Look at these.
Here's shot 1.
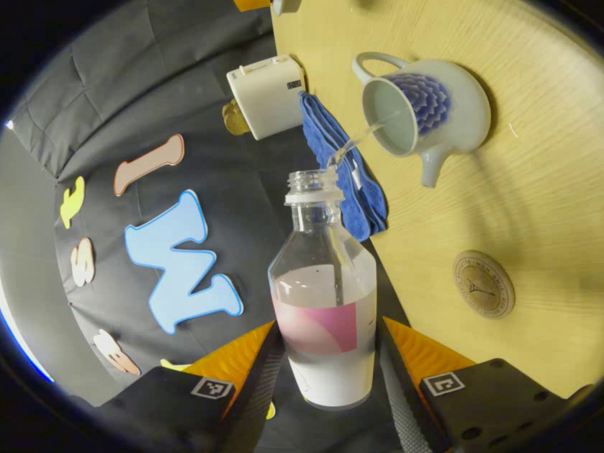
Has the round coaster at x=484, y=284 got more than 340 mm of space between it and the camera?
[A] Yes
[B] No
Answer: B
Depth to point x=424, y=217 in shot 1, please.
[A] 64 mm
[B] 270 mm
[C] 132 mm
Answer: B
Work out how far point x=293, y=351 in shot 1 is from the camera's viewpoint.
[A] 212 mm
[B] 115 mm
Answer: B
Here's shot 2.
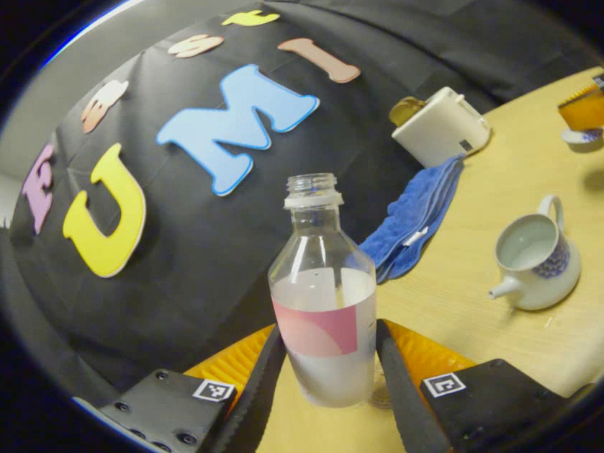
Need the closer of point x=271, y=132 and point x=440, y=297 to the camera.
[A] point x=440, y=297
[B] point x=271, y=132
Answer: A
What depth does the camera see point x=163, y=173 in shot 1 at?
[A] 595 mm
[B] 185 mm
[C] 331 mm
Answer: A
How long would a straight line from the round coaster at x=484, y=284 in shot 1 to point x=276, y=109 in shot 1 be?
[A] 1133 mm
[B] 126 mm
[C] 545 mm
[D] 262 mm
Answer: C
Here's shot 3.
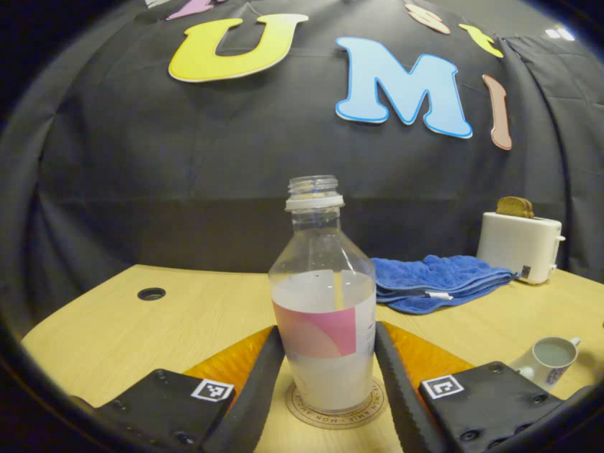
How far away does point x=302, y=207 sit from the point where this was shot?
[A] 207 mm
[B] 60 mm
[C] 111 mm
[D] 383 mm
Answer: C
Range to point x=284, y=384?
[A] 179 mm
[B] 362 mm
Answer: A
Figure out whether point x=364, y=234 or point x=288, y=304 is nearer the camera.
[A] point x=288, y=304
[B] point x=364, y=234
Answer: A
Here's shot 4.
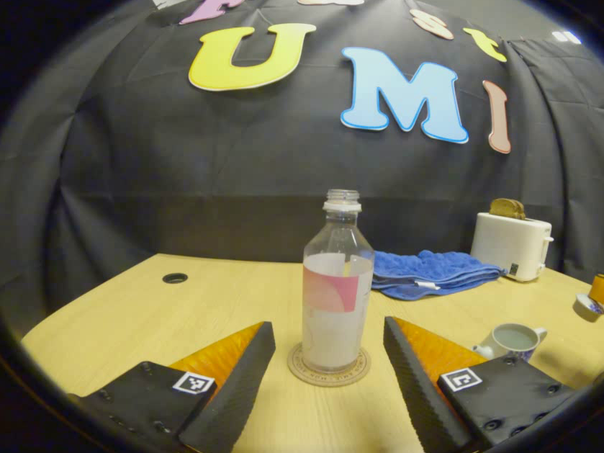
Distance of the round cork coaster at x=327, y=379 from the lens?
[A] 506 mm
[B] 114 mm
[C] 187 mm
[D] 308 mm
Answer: C
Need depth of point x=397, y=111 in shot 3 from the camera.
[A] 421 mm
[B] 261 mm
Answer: A
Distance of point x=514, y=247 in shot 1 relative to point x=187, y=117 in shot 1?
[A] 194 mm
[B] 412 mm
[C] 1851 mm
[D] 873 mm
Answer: D
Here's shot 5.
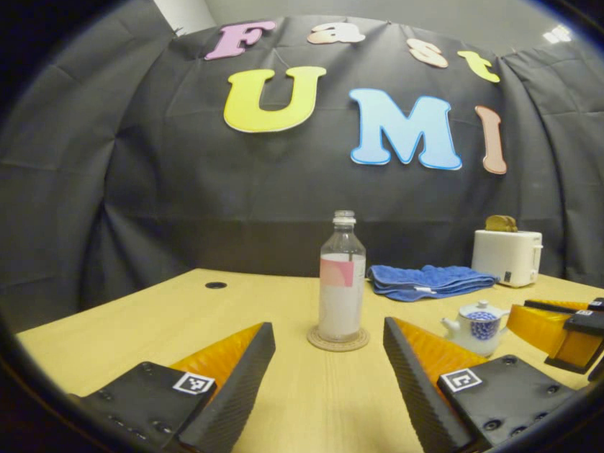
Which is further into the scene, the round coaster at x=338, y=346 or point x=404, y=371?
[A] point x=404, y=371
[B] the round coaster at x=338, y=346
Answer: B
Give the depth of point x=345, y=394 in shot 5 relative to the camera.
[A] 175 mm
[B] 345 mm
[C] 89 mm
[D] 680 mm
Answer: A
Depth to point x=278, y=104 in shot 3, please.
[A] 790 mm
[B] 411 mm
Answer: B
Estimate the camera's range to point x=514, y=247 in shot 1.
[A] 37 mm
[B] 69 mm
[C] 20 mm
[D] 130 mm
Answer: D
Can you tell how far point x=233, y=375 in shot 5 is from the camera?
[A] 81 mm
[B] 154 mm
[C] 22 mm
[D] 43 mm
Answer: A
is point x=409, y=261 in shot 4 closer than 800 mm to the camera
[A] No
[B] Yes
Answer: B
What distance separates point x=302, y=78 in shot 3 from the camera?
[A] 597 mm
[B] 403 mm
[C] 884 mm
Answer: B
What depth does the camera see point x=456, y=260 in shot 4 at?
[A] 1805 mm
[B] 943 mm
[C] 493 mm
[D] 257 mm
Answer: C
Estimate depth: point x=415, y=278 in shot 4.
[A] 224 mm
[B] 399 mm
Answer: B
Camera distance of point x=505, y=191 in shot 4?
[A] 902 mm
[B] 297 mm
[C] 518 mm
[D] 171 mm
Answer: C
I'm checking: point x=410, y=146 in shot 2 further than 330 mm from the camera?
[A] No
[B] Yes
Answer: B
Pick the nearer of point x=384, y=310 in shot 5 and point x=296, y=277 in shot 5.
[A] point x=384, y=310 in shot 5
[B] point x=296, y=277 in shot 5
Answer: A
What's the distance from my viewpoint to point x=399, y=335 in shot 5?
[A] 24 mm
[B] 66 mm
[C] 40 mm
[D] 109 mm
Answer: D
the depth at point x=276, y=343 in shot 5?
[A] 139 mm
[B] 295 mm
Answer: B
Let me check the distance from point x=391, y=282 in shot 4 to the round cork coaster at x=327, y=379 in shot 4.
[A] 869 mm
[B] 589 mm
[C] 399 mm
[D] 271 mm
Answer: D
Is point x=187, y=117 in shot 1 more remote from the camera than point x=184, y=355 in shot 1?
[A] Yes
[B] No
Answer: A
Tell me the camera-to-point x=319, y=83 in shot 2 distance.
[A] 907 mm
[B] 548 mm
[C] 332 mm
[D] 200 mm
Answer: B
